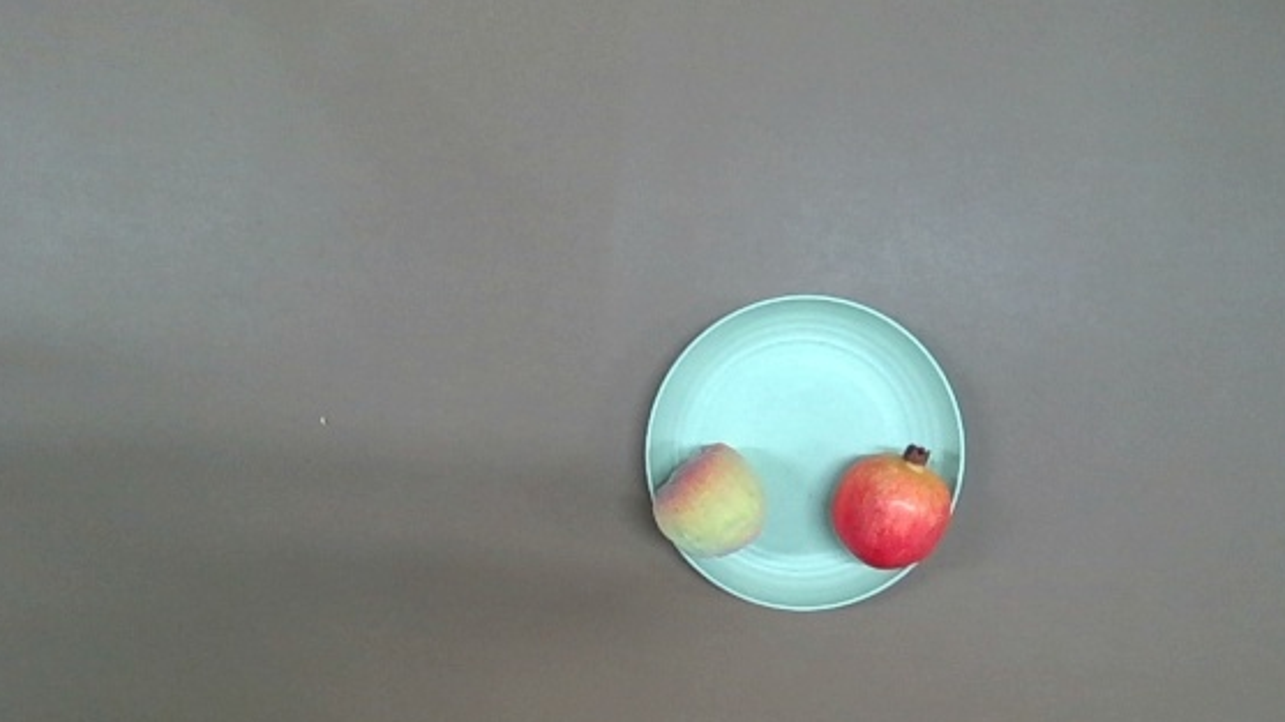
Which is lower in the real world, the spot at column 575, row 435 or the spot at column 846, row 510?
The spot at column 575, row 435.
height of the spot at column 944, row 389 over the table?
1.8 cm.
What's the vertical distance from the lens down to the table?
65.2 cm.
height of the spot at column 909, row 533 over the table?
7.7 cm.
